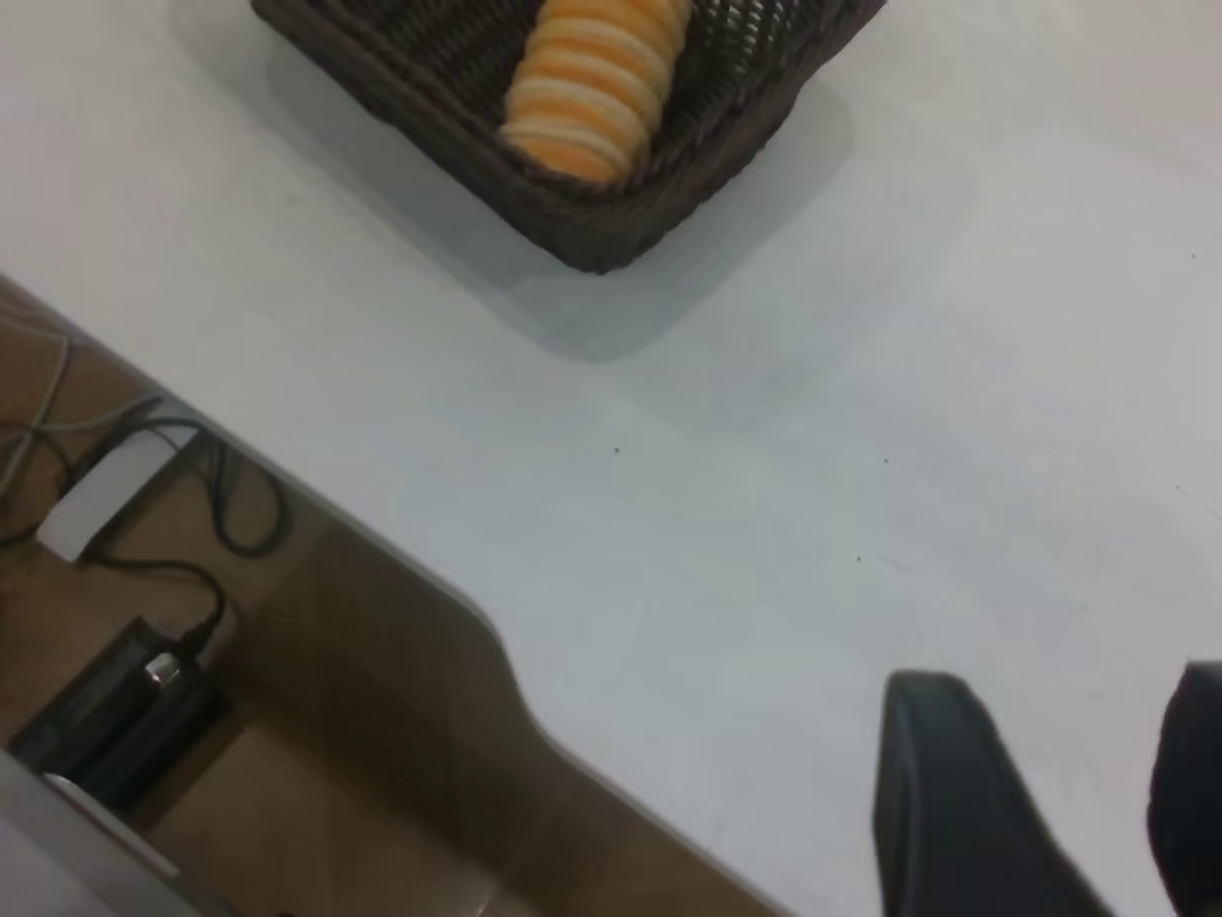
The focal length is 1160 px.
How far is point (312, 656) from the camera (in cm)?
127.0
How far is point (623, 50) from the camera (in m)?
0.48
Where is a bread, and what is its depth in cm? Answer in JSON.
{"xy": [589, 86], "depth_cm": 46.8}
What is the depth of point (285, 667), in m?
1.26
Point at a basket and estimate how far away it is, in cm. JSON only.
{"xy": [632, 203], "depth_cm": 42.2}
